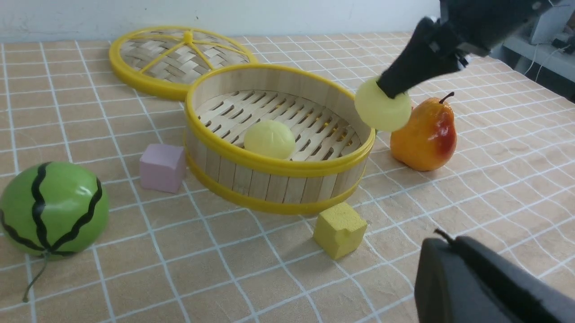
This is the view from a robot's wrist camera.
1. What's the range from the camera to the point at column 298, row 36? Give it in inches.
around 34.6 inches
2. Camera-wise, the point at column 337, row 166 or the point at column 335, row 87, which is closer?
the point at column 337, row 166
3. What's the range from the camera to the point at column 6, row 173? Give it in inches.
around 15.3 inches
4. quick check: the point at column 331, row 163 or the point at column 501, row 232 closer to cam?
the point at column 331, row 163
5. I'm wondering how far the point at column 501, row 232 is from the point at column 337, row 166. Give it in inches.
around 9.2 inches
6. How much distance separates the camera from the point at column 206, row 41? Give it in inches.
around 25.6 inches
